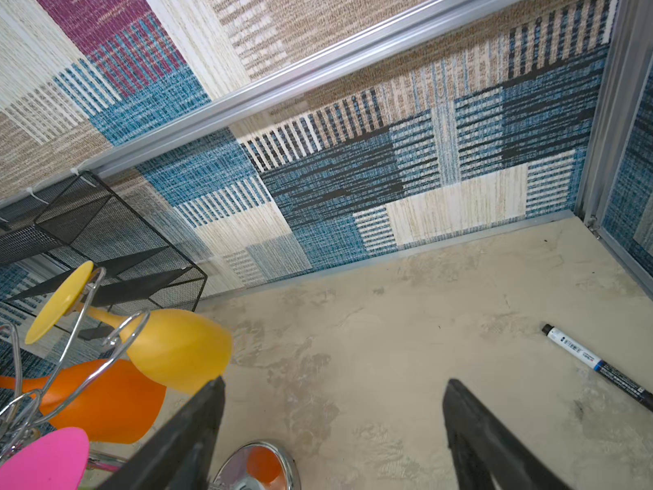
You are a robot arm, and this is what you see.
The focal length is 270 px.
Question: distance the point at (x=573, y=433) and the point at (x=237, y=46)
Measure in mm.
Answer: 623 mm

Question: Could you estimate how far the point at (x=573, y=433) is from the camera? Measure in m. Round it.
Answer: 0.31 m

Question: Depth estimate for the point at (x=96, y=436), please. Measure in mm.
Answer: 300 mm

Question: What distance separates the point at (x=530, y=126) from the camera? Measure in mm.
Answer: 434 mm

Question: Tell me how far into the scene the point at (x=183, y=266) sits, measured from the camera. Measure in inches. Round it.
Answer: 26 in

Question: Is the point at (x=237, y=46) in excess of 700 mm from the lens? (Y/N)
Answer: N

